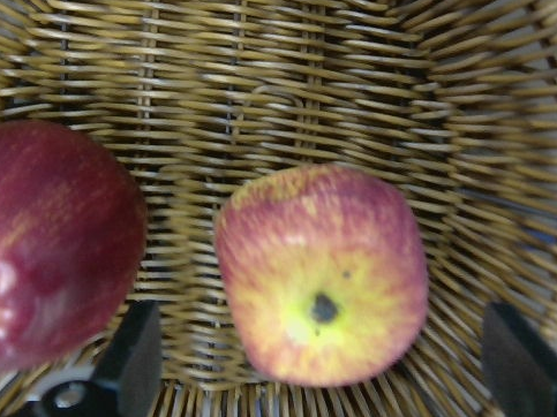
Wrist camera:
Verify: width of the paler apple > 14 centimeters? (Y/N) N.
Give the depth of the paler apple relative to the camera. Somewhere near 14.4 centimeters.
